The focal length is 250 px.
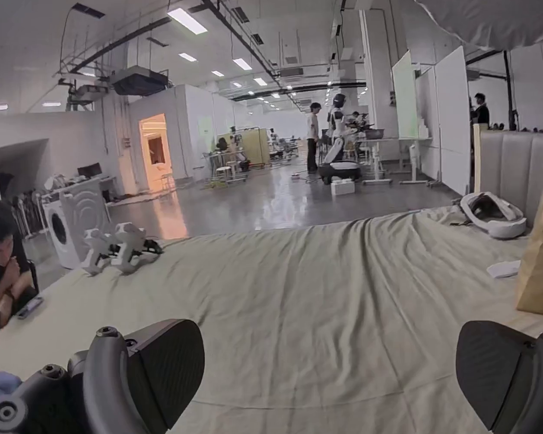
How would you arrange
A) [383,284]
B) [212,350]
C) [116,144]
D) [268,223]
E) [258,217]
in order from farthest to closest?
[116,144] → [258,217] → [268,223] → [383,284] → [212,350]

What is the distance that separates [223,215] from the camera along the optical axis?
3596 mm

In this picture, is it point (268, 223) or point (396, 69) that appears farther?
point (396, 69)

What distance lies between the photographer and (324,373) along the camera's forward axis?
347 mm

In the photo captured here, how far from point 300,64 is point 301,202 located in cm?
575.1

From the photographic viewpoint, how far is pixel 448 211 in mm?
850

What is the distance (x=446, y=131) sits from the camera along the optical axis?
248.1 cm

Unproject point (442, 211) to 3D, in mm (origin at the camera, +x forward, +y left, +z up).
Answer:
(868, -717, 20)

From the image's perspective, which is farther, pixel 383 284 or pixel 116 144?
pixel 116 144

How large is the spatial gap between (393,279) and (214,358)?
0.448m

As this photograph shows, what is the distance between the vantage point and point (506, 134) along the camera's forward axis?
597 mm

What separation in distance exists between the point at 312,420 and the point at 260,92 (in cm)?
785.4

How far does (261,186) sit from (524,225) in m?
4.752

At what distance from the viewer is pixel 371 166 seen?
4.499 metres

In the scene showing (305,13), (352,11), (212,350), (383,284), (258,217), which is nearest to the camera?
(212,350)

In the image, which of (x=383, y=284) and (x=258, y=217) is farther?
(x=258, y=217)

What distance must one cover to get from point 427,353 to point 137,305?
2.384 feet

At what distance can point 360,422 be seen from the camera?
247mm

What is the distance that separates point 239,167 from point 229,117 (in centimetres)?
186.1

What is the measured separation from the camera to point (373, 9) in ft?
14.062

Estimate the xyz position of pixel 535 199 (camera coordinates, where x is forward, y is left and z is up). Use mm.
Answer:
(482, -861, 57)

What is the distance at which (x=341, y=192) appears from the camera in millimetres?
3390

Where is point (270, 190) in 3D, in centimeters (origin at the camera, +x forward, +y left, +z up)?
(454.3, 2.2, 48.3)
